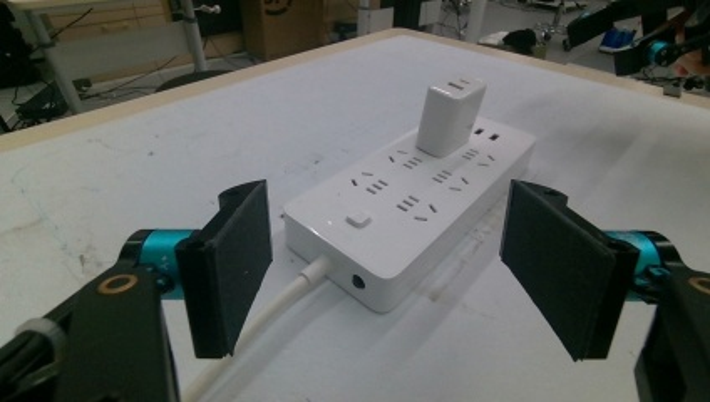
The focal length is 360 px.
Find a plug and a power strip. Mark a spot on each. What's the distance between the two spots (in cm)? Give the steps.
Plug: pixel (454, 97), depth ≈ 24.9 cm
Power strip: pixel (385, 218), depth ≈ 22.1 cm
Difference across the image ≈ 9.5 cm
Depth difference = 24.9 - 22.1 = 2.8 cm
Total distance = √(difference across the image² + depth difference²) = √(9.5² + 2.8²) = 9.9 cm
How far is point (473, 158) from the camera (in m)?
0.280
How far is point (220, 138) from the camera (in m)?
0.352
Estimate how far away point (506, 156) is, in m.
0.284
